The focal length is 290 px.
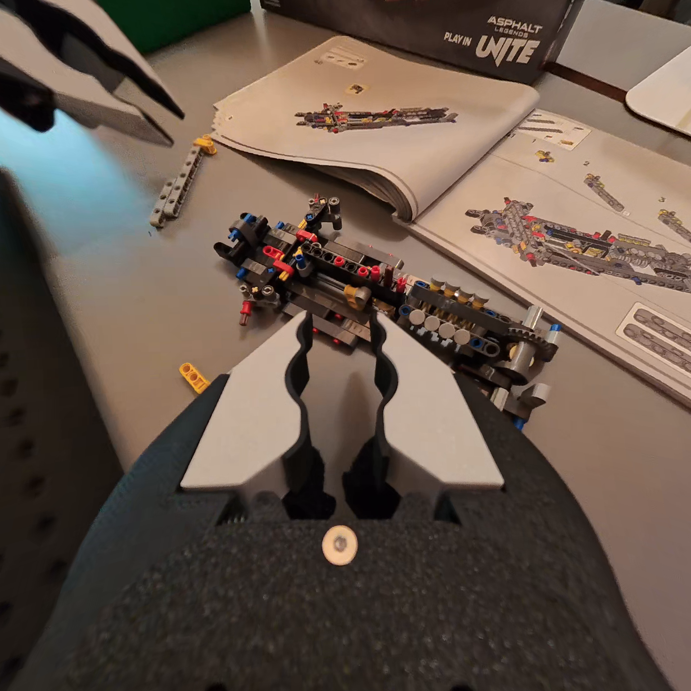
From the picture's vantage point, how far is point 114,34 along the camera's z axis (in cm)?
19.6

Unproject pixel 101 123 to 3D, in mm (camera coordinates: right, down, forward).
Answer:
(-169, -154, 201)

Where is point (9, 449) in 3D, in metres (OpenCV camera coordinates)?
(-0.175, 0.054, 0.151)

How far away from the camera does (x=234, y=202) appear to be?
24.9 cm

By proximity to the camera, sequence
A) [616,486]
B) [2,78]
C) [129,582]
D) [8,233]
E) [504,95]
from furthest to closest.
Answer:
[504,95] > [8,233] > [2,78] > [616,486] > [129,582]

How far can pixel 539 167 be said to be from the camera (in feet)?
0.778

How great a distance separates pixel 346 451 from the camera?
0.527 ft

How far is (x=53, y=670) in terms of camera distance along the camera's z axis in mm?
40

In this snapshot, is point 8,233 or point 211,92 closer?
point 8,233

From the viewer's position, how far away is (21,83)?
0.170 m

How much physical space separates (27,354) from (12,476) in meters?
0.072

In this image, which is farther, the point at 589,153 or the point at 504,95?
the point at 504,95

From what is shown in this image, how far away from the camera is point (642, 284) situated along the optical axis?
0.621 feet

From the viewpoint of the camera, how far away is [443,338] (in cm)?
16.7

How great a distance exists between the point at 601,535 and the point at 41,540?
26.1cm

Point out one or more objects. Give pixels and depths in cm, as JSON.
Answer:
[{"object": "table", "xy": [112, 299], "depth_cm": 21.4}, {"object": "lego chassis", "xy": [374, 284], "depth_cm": 17.1}]

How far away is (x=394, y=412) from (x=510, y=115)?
30.2 centimetres

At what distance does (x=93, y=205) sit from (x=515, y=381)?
0.363 metres
